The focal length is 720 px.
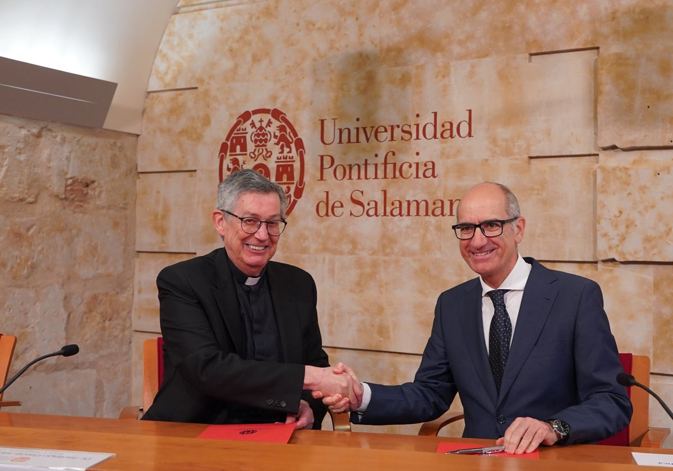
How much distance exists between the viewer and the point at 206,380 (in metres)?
2.48

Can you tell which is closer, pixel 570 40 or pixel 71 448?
pixel 71 448

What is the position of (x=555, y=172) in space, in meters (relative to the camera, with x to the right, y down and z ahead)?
(1.18, -0.34, 3.91)

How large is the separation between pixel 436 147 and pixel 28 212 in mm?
2462

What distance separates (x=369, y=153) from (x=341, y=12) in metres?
0.90

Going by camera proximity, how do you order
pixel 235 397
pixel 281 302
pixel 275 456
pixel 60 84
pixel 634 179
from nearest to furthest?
pixel 275 456, pixel 235 397, pixel 281 302, pixel 634 179, pixel 60 84

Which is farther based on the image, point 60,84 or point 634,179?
point 60,84

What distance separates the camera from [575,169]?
3.86m

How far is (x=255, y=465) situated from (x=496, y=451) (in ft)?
2.16

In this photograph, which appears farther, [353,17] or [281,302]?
[353,17]

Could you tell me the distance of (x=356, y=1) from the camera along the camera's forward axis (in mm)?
4445

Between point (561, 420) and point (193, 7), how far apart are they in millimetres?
3956

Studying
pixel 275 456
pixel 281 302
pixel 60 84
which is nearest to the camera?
pixel 275 456

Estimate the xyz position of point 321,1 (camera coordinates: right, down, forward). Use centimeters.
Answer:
(-10, -147, 456)

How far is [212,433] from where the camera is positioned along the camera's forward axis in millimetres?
2141

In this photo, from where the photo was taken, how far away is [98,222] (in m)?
4.86

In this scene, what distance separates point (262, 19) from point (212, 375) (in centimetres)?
295

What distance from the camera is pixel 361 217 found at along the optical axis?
4422 mm

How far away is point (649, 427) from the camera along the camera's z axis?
332cm

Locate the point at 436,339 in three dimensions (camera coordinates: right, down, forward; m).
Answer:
(0.39, 0.41, 2.84)

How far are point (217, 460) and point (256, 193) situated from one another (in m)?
1.19

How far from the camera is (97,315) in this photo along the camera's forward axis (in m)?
4.86

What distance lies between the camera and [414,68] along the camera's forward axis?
4.28 metres
